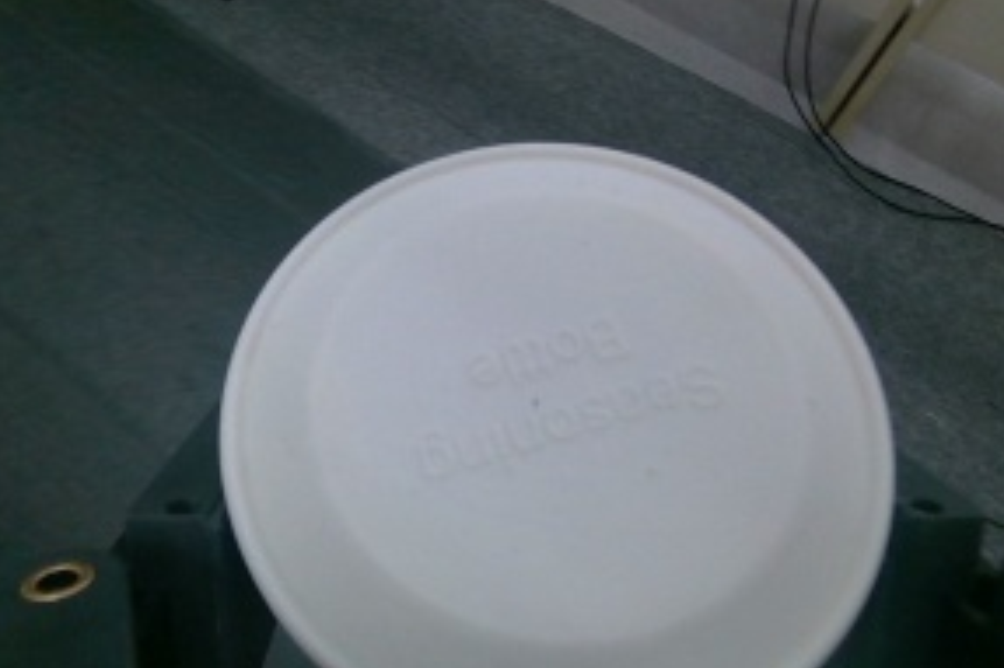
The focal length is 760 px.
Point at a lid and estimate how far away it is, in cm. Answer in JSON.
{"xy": [557, 421], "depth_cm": 7.0}
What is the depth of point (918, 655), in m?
0.07
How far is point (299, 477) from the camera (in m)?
0.07
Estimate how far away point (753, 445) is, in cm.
7.0
